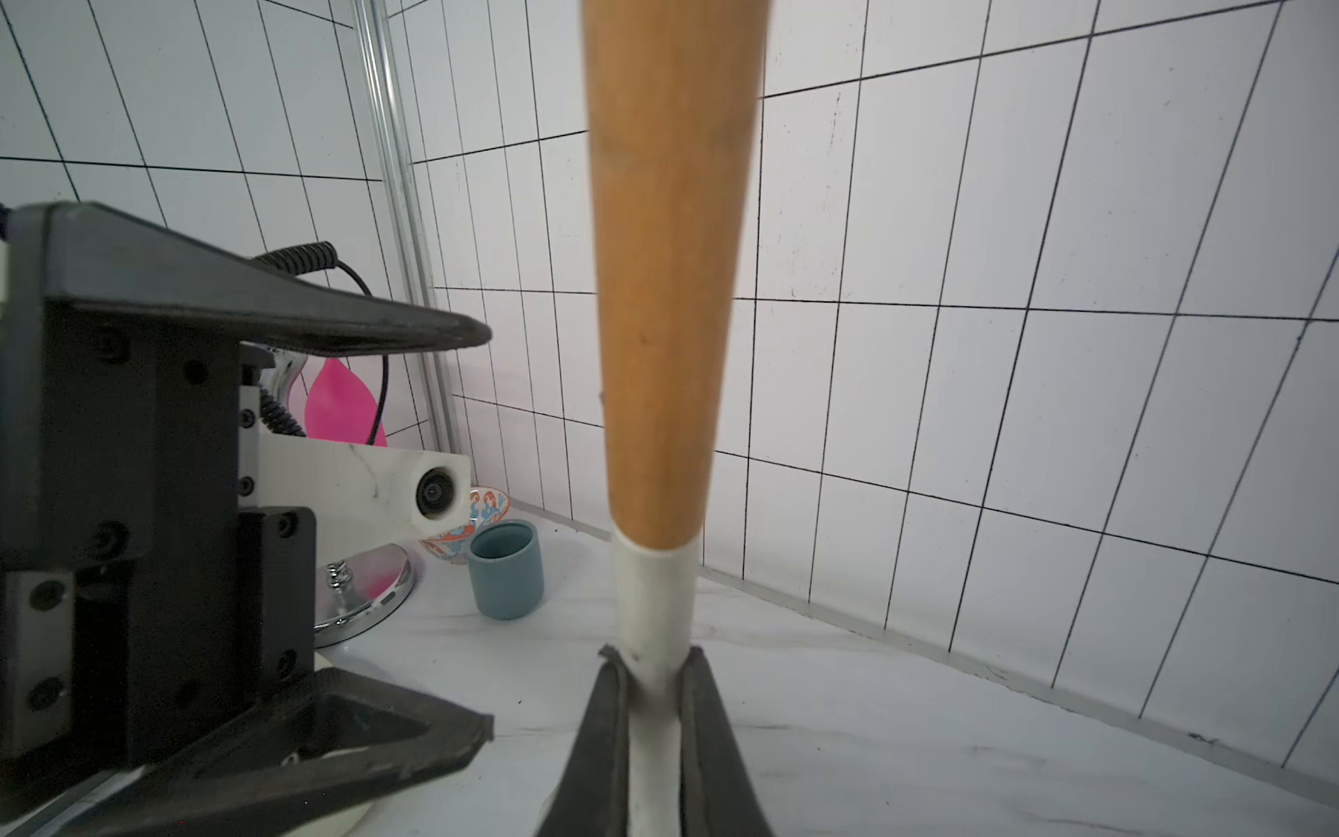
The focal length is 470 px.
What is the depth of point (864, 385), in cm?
43.1
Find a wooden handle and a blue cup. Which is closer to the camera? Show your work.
Wooden handle: at (671, 54), depth ≈ 3.9 cm
Blue cup: at (504, 538), depth ≈ 52.2 cm
Depths: 3.9 < 52.2
Closer to the camera: wooden handle
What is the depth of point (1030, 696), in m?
0.392
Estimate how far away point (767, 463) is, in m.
0.505
